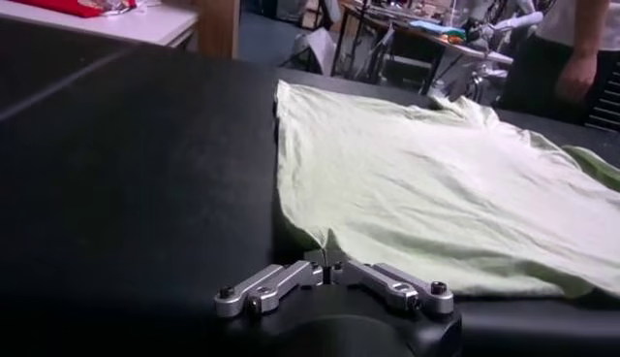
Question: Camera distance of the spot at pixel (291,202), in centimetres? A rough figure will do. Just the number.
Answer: 30

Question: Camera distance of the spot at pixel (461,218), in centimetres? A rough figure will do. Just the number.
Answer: 34

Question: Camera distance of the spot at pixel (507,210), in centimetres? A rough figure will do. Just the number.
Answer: 37

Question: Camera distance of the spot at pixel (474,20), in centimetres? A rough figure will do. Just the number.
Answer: 244

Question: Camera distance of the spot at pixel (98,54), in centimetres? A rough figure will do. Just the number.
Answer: 53

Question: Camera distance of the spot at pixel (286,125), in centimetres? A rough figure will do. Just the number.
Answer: 44

